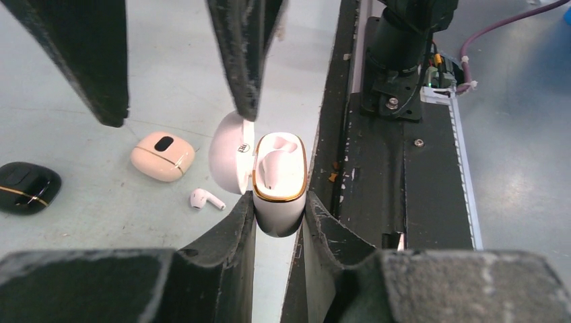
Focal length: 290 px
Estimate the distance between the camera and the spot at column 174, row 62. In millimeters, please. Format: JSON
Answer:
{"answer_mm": 367}
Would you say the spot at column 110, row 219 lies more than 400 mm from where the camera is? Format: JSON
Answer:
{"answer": false}
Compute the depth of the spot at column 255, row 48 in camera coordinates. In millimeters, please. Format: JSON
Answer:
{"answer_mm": 104}
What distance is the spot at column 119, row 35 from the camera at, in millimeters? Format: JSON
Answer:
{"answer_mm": 133}
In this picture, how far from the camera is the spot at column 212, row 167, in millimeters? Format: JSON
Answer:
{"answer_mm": 113}
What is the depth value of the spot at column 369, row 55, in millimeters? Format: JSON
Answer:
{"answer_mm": 362}
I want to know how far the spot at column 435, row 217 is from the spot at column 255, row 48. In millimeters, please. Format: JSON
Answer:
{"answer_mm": 233}
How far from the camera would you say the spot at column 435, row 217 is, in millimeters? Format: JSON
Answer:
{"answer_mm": 261}
